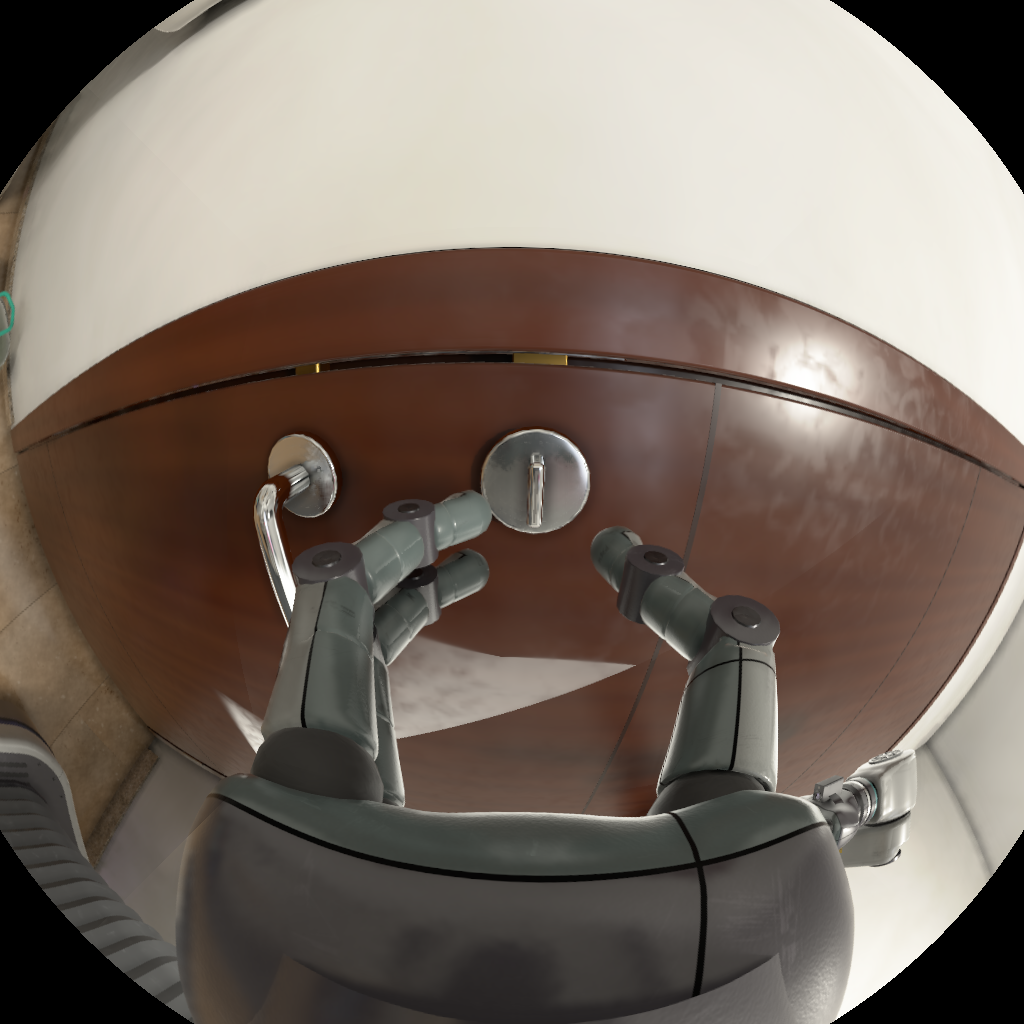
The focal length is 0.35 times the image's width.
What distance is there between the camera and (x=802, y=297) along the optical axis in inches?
5.56

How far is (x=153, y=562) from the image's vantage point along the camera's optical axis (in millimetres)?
258

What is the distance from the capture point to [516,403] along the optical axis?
184 millimetres

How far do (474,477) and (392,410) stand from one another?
0.060 metres

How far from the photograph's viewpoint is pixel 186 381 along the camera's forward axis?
17.8 centimetres

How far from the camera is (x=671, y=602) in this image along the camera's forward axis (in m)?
0.087

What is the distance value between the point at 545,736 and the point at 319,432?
317 millimetres

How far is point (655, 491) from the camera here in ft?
0.649

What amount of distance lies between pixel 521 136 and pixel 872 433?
0.299 m

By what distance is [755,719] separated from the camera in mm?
46

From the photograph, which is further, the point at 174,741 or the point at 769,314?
the point at 174,741

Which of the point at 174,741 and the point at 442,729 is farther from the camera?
the point at 174,741

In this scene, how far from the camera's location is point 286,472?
0.182 m

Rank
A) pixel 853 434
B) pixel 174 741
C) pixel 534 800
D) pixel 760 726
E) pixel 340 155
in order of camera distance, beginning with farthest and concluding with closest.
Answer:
pixel 174 741 > pixel 534 800 > pixel 853 434 > pixel 340 155 > pixel 760 726

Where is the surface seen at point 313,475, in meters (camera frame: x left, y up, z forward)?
(0.121, 0.022, 0.198)

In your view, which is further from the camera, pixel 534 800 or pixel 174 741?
pixel 174 741

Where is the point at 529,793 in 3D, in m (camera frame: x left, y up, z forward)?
(-0.022, -0.352, 0.359)

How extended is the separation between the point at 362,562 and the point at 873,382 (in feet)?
1.012

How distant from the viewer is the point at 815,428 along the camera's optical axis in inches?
6.78

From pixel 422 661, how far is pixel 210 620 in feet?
0.814

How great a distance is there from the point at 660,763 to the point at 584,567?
30.0cm

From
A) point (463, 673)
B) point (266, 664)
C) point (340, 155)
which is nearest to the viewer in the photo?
point (340, 155)

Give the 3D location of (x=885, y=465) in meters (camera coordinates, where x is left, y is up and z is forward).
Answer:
(-0.291, 0.036, 0.174)
